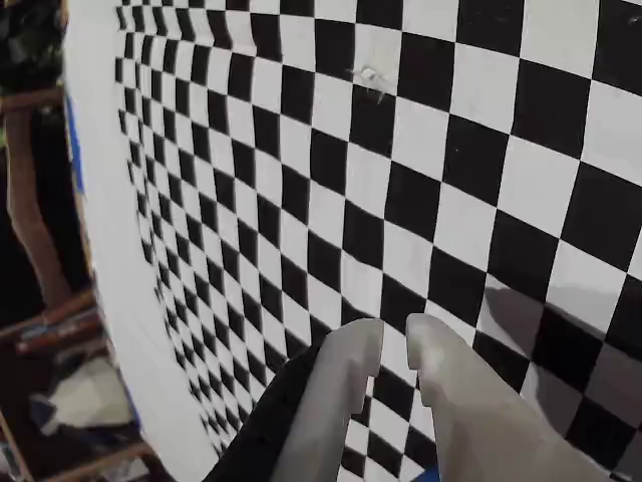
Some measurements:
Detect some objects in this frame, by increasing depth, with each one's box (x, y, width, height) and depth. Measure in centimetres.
checkered sheet: [114, 0, 528, 481]; 20.4 cm
wooden shelf: [0, 86, 63, 28]; 68.5 cm
wooden shelf: [0, 287, 95, 54]; 73.9 cm
white cloth: [49, 357, 83, 71]; 116.2 cm

